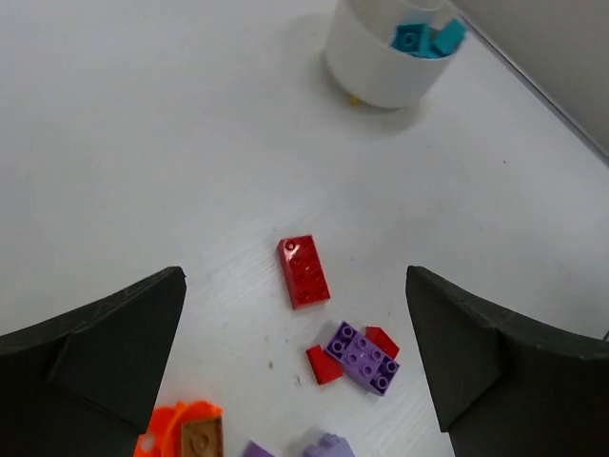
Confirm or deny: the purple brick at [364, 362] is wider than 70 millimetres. No
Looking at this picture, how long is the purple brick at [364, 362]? 60 millimetres
